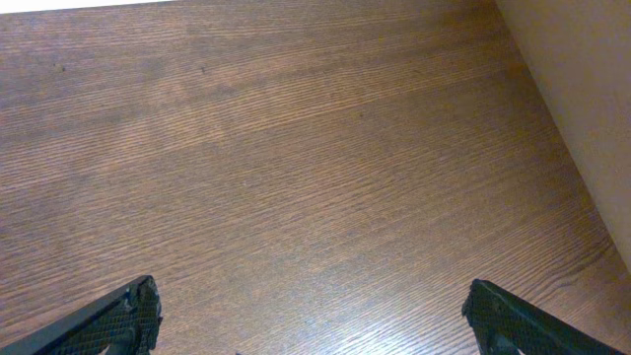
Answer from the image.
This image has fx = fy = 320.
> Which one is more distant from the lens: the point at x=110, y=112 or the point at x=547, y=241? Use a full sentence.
Of the two, the point at x=110, y=112 and the point at x=547, y=241, the farther is the point at x=547, y=241.
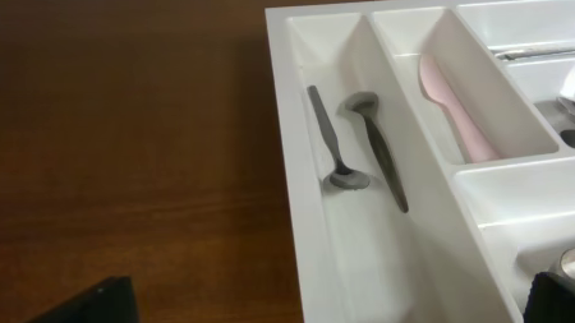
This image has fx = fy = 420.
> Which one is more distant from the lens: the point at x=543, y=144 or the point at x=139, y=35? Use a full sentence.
Of the two, the point at x=543, y=144 and the point at x=139, y=35, the farther is the point at x=139, y=35.
